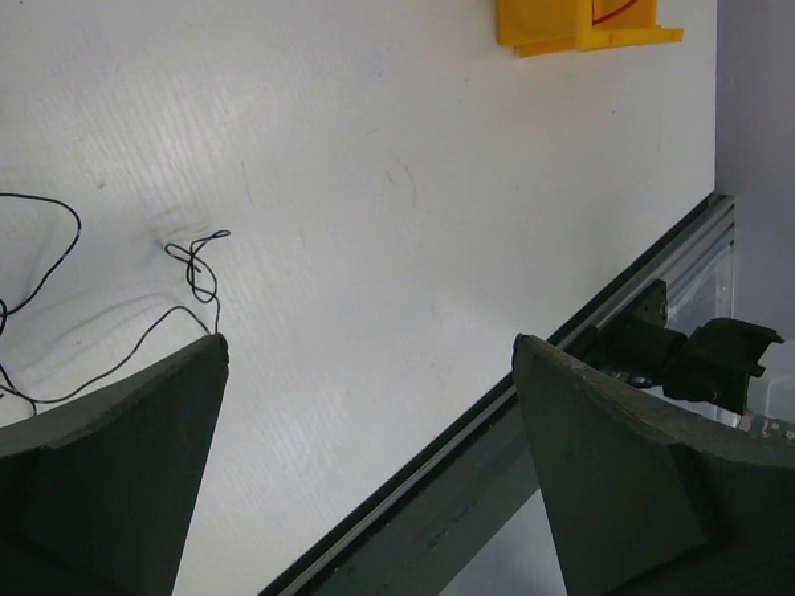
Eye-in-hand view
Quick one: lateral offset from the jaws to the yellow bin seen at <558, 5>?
Something like 12.4 cm right.
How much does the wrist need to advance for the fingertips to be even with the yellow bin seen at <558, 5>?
The yellow bin seen at <558, 5>: 28.1 cm.
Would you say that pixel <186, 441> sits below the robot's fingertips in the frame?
Yes.
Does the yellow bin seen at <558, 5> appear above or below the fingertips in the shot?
In the shot, the yellow bin seen at <558, 5> is above the fingertips.
